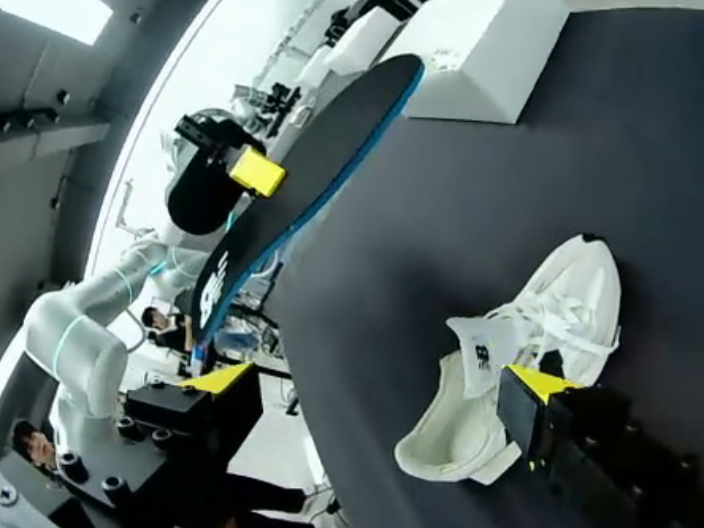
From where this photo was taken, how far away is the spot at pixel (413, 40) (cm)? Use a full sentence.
Looking through the camera, the spot at pixel (413, 40) is about 59.6 cm away.
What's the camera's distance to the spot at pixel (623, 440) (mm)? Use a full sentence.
The z-distance from the camera to the spot at pixel (623, 440) is 51 mm.
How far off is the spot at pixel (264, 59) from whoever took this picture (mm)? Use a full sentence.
Seen from the camera, the spot at pixel (264, 59) lies at a depth of 3793 mm.
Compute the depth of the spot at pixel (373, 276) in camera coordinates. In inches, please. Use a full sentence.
Measured from the camera, the spot at pixel (373, 276) is 24.9 in away.
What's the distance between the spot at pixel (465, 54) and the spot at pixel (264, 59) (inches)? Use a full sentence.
The spot at pixel (264, 59) lies at a distance from the spot at pixel (465, 54) of about 174.1 in.
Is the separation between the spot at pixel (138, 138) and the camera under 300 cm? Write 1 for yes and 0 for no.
0
